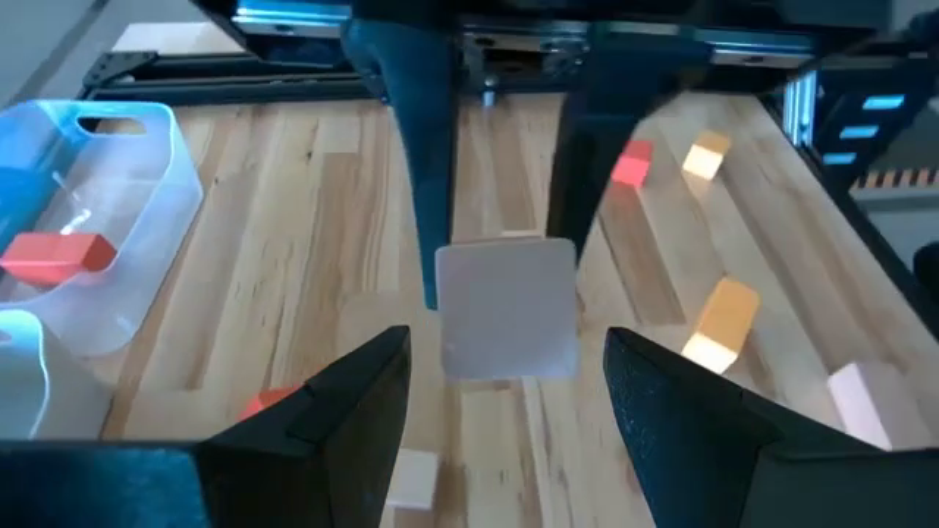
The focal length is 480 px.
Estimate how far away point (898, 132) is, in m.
0.627
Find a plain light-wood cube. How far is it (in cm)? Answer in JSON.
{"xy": [712, 145], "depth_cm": 45.3}
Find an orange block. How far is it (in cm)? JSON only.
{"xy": [47, 257], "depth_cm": 35.2}
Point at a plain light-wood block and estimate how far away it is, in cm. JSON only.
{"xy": [725, 321], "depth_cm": 33.0}
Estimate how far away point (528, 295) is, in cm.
10.0
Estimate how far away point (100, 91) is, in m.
0.507
